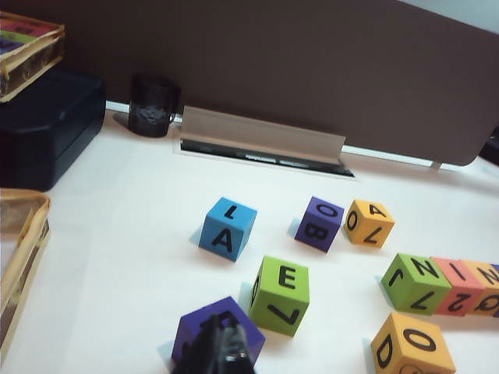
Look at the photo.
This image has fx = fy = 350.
(1) Work out how far the purple block at (321, 222) is from the camera's viewpoint. Tell me briefly.
Solution: Looks like 18.9 in.
(2) Sideways distance, fingertips to the purple block at (321, 222)? Tell me briefly.
Solution: 3.7 in to the right or so.
